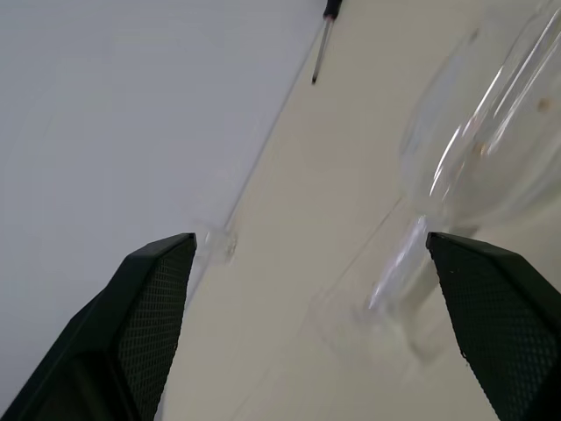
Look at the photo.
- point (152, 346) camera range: 6.9 cm
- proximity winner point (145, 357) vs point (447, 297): Point (145, 357)
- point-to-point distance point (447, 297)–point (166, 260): 7.3 cm
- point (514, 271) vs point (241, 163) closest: Point (514, 271)
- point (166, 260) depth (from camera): 7.7 cm
